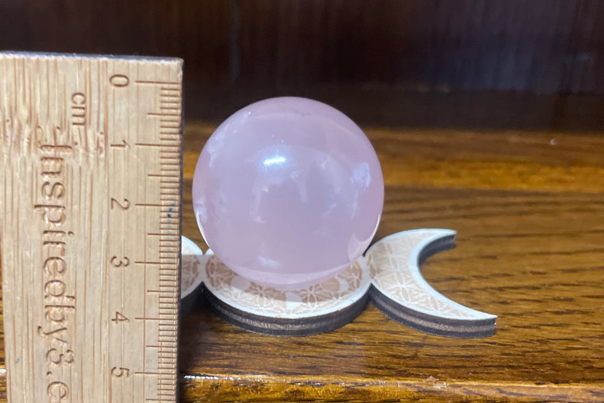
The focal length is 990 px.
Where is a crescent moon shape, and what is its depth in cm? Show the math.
Location: (415, 290)
Edge pixels: (377, 241), (467, 336)
Apparent size = sqrt((467 - 377)^2 + (336 - 241)^2) = 131 px
True size: about 2.5 cm
Depth = focal length * true size / apparent size = 990 * 2.5 / 131 = 18.9 cm
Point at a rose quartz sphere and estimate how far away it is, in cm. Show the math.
Location: (288, 191)
Edge pixels: (195, 216), (379, 165)
Apparent size = sqrt((379 - 195)^2 + (216 - 165)^2) = 191 px
True size: about 3.4 cm
Depth = focal length * true size / apparent size = 990 * 3.4 / 191 = 17.6 cm
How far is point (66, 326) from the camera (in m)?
0.164
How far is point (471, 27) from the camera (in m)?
0.234
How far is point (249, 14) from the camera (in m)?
0.234
